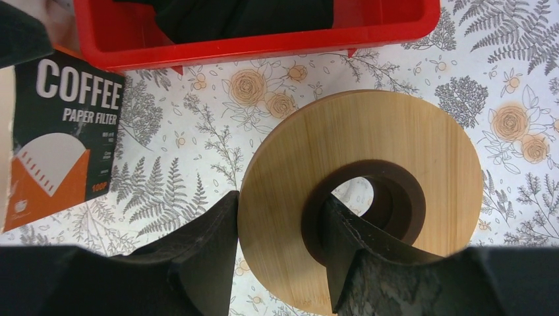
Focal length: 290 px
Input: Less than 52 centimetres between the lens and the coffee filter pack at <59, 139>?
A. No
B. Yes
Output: B.
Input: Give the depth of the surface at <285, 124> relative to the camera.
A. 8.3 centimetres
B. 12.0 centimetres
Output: B.
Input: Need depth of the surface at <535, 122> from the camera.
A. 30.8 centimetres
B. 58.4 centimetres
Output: A.
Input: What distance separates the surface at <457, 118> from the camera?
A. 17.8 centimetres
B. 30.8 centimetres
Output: B.
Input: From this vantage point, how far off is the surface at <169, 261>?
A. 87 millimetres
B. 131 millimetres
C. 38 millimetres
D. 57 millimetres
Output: D.
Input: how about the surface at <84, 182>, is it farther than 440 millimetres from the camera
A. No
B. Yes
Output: A.
